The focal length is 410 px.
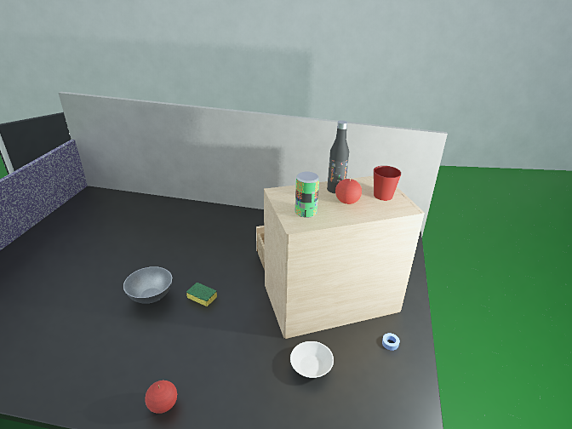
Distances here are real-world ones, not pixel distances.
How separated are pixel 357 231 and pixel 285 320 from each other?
379 millimetres

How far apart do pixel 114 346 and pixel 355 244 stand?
0.82 metres

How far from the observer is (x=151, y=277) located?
154.5 cm

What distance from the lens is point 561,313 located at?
2.36 m

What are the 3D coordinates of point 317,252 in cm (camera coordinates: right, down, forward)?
(9.5, 11.1, 118.0)

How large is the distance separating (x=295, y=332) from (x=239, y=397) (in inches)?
10.85

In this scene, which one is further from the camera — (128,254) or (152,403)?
(128,254)

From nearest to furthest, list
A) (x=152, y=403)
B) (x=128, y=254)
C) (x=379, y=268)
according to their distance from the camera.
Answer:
(x=152, y=403) < (x=379, y=268) < (x=128, y=254)

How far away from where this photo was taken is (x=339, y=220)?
3.873 feet

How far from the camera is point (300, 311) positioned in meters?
1.29

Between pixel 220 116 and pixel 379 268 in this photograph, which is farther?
pixel 220 116

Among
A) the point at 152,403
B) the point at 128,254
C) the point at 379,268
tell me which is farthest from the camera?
the point at 128,254

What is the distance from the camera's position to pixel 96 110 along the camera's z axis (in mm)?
1929

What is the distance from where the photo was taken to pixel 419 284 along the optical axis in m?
1.57

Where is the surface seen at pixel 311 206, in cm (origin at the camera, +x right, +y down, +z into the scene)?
(7.6, -2.3, 116.5)

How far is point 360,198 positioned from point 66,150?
1492 millimetres

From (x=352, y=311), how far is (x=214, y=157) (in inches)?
38.89

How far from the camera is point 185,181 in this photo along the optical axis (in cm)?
203.3

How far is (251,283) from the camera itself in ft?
5.14

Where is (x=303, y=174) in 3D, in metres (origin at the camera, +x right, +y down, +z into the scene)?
(0.051, -0.115, 1.156)

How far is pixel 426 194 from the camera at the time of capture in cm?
178.4

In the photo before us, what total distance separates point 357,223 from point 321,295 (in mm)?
275

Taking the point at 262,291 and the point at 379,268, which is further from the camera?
the point at 262,291
